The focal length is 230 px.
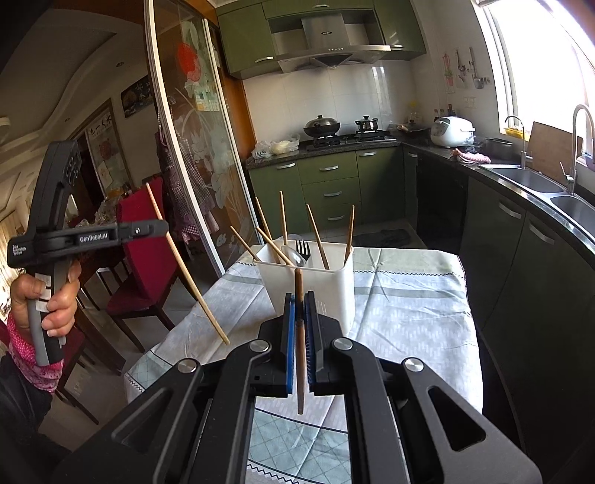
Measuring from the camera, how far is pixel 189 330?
1.451 ft

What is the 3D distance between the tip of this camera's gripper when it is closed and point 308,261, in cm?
23.5

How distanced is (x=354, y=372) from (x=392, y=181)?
1920 millimetres

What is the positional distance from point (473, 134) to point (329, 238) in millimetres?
1491

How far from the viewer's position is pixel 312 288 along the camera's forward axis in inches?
12.29

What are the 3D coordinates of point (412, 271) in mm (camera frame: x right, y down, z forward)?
(258, 57, 459)

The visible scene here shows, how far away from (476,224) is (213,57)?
1976mm

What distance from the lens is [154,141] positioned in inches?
83.58

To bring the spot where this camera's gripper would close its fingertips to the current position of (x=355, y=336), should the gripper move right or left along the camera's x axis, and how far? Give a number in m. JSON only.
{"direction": "right", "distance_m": 0.101}

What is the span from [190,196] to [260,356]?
1007mm

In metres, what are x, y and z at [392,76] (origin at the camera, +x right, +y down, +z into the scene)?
(0.968, -1.687, 1.663)

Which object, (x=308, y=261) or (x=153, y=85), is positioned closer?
(x=308, y=261)

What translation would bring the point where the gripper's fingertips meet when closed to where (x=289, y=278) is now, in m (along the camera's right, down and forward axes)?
(-0.010, 0.010, 0.194)

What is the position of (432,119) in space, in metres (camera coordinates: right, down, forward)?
(1.233, -1.137, 1.566)

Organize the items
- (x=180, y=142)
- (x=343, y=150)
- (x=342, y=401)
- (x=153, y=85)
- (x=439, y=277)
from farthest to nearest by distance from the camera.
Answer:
(x=343, y=150), (x=180, y=142), (x=153, y=85), (x=439, y=277), (x=342, y=401)

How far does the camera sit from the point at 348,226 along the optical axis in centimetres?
196.8

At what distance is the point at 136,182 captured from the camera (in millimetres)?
2370

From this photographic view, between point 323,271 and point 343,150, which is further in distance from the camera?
point 343,150

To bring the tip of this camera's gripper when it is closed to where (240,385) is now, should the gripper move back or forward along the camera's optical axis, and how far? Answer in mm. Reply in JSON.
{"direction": "back", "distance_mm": 72}

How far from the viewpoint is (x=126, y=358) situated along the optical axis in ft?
3.984

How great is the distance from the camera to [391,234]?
6.028 ft

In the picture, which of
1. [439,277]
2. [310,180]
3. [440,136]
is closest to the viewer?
[439,277]

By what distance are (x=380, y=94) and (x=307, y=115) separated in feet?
2.546

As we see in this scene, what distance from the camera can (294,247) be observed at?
14.43 inches

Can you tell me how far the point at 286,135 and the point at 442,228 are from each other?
64.74 inches

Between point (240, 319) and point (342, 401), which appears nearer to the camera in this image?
point (342, 401)

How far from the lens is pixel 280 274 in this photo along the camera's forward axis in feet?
1.070
